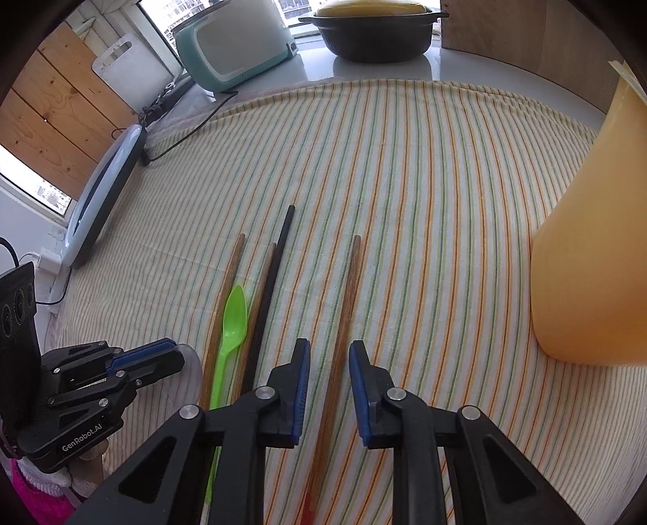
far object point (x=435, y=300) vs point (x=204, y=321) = point (x=204, y=321)
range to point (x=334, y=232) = 15 cm
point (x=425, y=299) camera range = 13 cm
